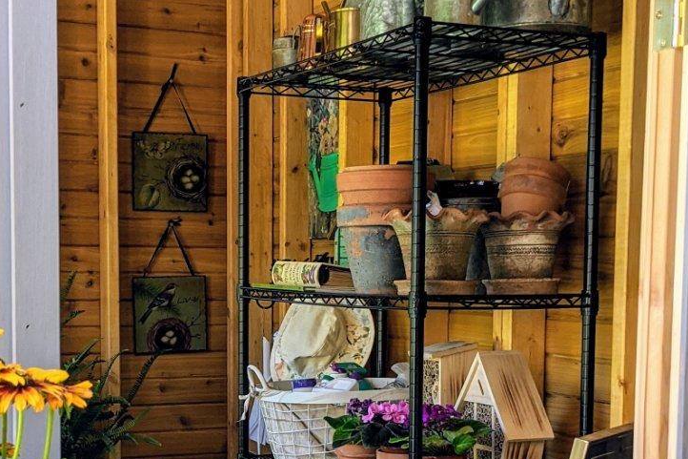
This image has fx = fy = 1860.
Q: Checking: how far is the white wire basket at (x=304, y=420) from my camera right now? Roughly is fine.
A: Approximately 346 centimetres.
